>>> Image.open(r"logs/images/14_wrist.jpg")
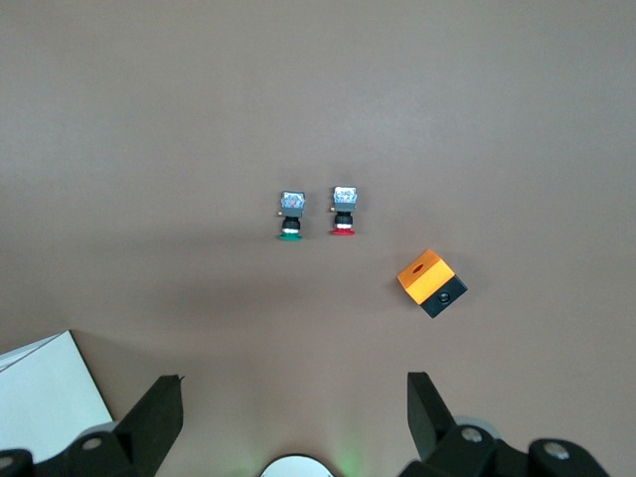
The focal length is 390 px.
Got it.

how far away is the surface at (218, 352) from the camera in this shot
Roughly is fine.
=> ~689 mm
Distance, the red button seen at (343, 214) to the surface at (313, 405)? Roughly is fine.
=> ~363 mm
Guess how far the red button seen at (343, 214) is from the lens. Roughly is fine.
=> ~616 mm
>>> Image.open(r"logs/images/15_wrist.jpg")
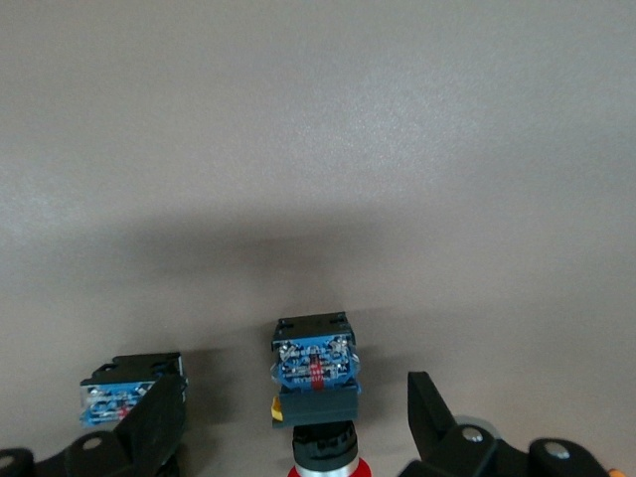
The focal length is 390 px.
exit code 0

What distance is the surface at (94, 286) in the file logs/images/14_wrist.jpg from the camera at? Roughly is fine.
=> ~669 mm
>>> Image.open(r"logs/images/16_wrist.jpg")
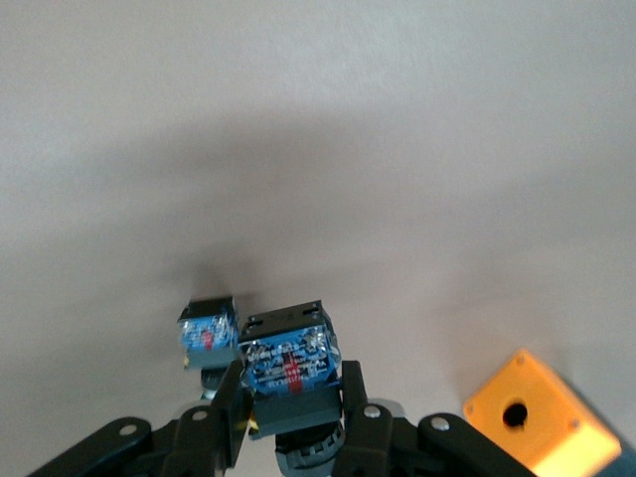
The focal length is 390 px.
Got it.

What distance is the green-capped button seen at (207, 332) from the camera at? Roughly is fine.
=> ~258 mm
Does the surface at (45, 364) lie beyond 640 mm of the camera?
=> no
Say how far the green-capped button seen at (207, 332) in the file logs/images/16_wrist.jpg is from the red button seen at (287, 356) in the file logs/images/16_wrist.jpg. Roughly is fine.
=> ~134 mm
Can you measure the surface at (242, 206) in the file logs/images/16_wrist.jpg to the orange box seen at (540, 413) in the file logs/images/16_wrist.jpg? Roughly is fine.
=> ~245 mm
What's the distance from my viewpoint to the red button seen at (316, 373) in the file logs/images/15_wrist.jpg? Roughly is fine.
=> ~160 mm
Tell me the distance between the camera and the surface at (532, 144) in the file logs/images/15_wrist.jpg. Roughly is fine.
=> ~174 mm
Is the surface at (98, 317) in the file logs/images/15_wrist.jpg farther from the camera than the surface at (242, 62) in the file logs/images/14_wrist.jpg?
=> no
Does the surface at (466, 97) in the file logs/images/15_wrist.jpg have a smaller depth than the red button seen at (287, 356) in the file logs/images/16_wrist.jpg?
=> no
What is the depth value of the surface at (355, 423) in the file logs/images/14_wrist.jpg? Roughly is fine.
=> ~714 mm
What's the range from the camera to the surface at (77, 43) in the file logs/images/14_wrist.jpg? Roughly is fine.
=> ~593 mm
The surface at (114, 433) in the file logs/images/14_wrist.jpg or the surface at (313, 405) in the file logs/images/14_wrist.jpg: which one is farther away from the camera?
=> the surface at (313, 405) in the file logs/images/14_wrist.jpg
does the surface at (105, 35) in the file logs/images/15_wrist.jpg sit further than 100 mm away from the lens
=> yes
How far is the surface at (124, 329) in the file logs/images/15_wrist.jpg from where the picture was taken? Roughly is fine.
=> ~184 mm
